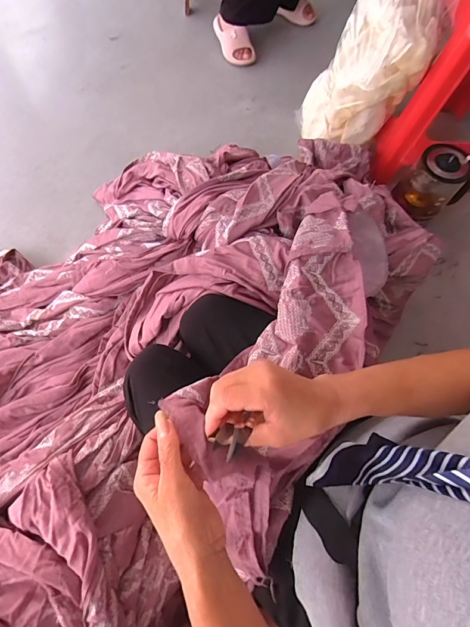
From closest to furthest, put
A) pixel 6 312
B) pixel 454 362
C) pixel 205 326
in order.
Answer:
pixel 454 362, pixel 205 326, pixel 6 312

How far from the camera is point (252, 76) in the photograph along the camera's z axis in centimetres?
120.5

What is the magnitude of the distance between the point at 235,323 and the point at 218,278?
0.085m

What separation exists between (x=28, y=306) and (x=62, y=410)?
254mm

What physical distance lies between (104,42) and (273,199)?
44.82 inches

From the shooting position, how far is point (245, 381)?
0.306 meters

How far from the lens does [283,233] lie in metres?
0.631

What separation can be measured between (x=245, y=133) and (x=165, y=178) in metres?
0.493

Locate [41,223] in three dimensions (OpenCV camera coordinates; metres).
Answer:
(-0.546, -0.255, 0.924)

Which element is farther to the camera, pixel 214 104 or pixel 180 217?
pixel 214 104

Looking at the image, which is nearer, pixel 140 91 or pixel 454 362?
pixel 454 362

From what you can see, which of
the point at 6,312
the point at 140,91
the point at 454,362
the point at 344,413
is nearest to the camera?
the point at 344,413

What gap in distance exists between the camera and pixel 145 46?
120.3 centimetres

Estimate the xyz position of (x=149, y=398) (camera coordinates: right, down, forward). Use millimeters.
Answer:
(-123, 120, 488)

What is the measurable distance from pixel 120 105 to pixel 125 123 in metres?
0.087

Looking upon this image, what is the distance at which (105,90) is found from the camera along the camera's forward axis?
1113 millimetres

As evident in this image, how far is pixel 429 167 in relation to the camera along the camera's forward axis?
842 millimetres

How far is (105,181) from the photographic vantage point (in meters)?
0.975

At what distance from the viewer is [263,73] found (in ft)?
4.059

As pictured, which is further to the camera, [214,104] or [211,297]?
[214,104]

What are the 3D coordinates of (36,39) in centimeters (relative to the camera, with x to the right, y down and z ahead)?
(-76.5, -105.6, 123.4)

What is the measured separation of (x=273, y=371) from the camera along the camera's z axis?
0.307 metres

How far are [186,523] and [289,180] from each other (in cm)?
61.4
